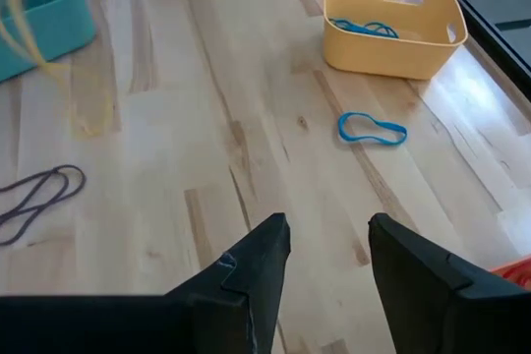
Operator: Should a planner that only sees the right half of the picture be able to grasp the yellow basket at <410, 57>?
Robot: yes
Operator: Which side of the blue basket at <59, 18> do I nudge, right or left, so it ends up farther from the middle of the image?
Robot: right
